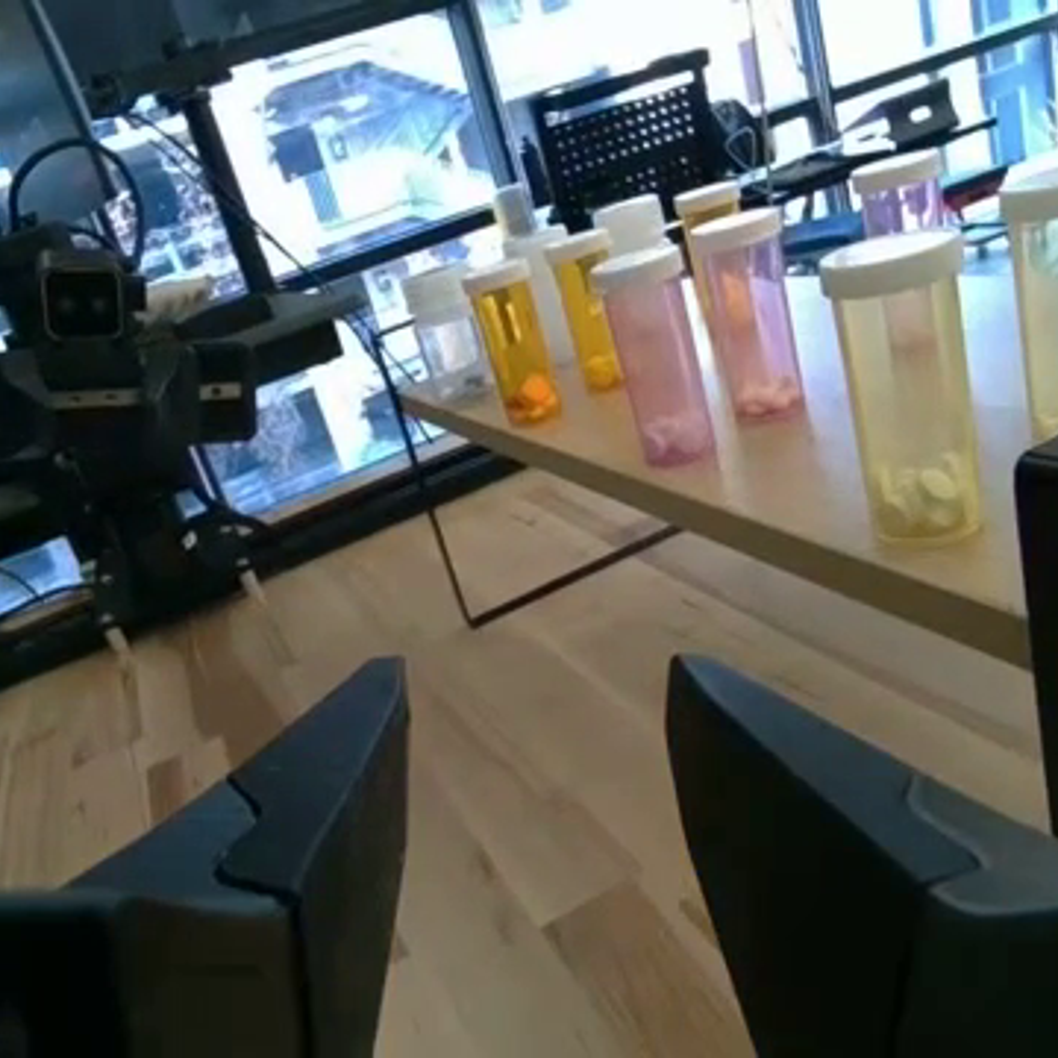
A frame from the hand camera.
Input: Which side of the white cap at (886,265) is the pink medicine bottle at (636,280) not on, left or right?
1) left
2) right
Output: 2
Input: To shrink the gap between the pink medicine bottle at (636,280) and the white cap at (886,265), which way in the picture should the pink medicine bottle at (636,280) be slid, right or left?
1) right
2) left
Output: 1
